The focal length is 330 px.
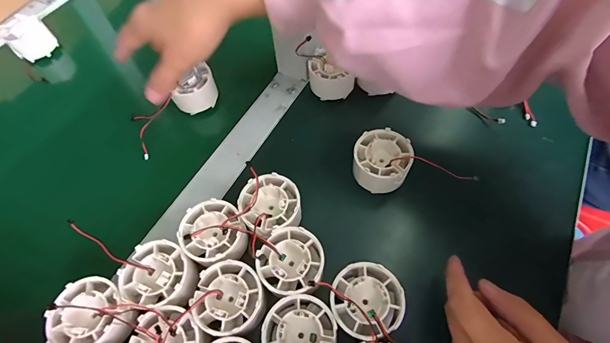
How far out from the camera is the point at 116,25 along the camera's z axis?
0.641 m

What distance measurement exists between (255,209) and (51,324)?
0.168 meters

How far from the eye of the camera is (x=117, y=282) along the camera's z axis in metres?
0.251

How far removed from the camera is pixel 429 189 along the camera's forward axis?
0.376 metres

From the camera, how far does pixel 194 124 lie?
404 millimetres

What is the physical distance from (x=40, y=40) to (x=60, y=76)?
0.054m

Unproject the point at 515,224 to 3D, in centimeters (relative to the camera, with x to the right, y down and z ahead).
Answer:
(20.9, 5.2, 32.7)

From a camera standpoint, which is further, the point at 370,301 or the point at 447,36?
the point at 370,301

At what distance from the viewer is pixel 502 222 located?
0.335m

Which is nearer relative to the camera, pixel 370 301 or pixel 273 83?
pixel 370 301

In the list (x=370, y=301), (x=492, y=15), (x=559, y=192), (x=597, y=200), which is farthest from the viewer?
(x=597, y=200)

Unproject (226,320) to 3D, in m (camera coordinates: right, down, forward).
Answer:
(-0.056, 0.107, 0.239)

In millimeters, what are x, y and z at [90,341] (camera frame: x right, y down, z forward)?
(-155, 122, 239)

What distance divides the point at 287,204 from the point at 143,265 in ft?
0.409

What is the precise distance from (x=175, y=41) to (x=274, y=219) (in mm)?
161

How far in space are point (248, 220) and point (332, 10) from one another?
172 millimetres

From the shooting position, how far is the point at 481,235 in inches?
13.57

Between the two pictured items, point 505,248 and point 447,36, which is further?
point 505,248

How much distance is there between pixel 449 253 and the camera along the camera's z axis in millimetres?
356

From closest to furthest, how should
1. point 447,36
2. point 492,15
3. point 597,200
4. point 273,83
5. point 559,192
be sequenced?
point 492,15, point 447,36, point 559,192, point 273,83, point 597,200

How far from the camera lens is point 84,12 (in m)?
0.586

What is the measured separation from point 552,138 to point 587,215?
47.5 centimetres

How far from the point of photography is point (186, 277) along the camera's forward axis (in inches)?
10.05
